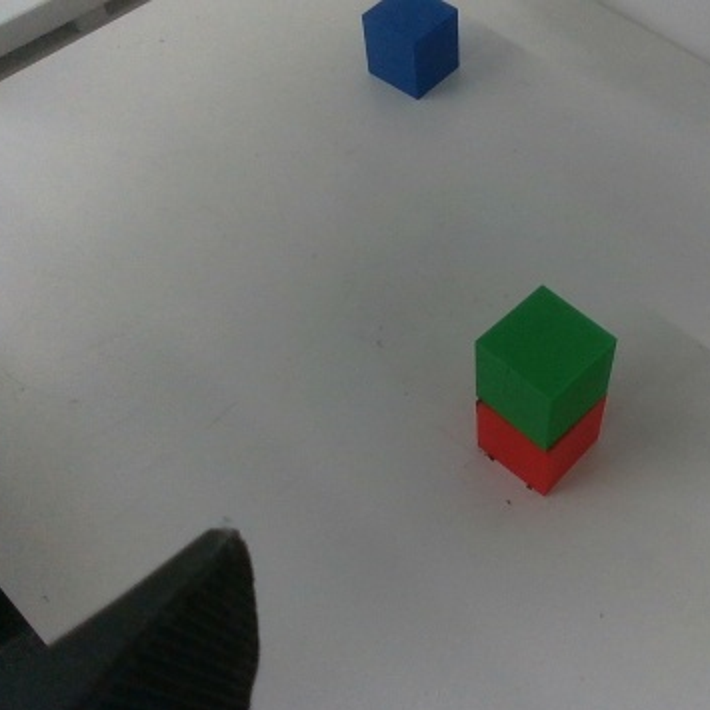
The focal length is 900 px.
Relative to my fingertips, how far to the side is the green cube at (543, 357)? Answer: Right by 21 mm.
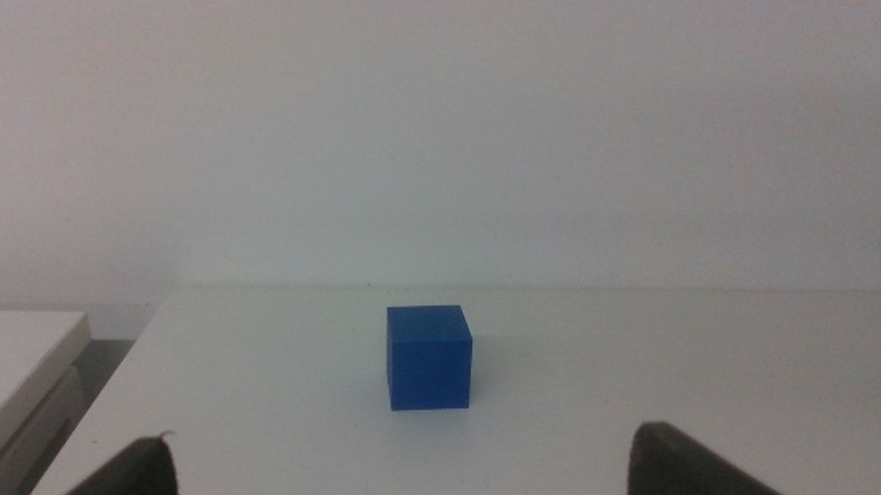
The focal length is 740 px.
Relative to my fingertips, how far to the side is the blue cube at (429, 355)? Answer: Right by 27 mm.
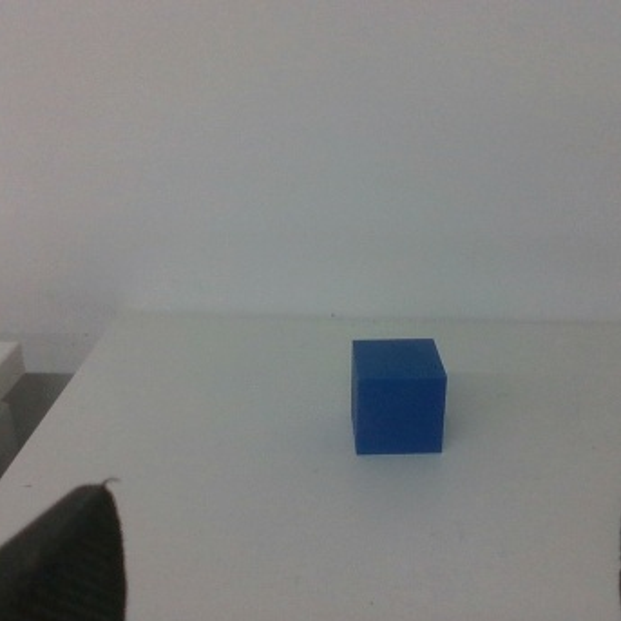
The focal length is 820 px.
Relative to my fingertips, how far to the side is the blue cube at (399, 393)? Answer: Right by 26 mm.
